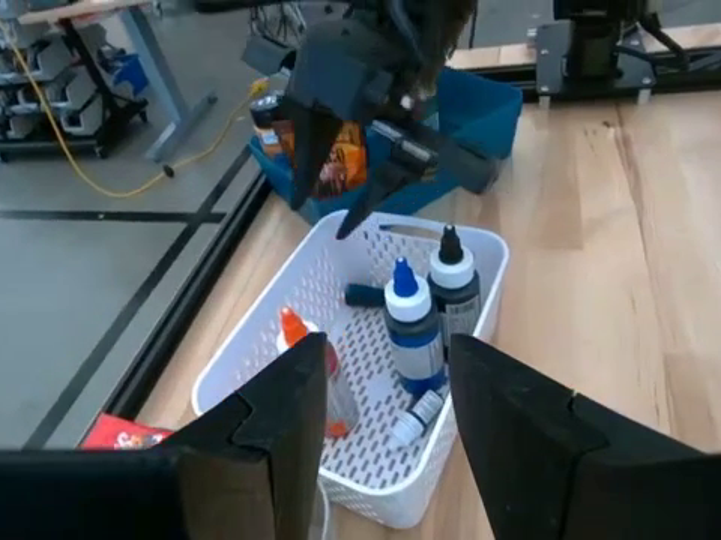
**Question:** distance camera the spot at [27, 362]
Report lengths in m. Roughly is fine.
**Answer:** 1.70 m.

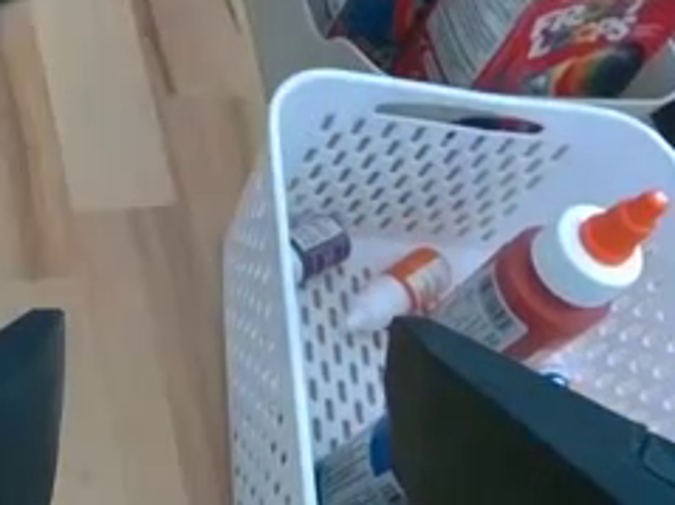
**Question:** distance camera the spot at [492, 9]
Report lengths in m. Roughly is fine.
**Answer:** 0.32 m.

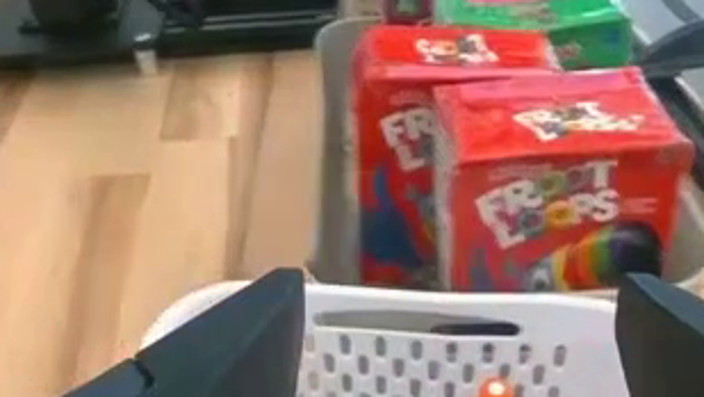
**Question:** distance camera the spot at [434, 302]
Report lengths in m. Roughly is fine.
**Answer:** 0.22 m.

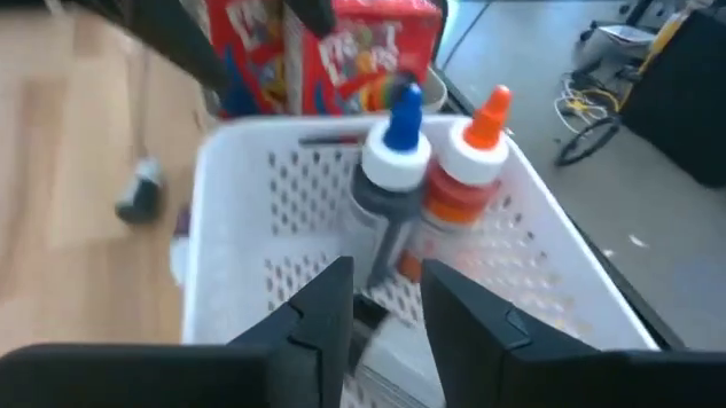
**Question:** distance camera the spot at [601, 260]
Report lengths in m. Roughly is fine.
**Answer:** 1.35 m.

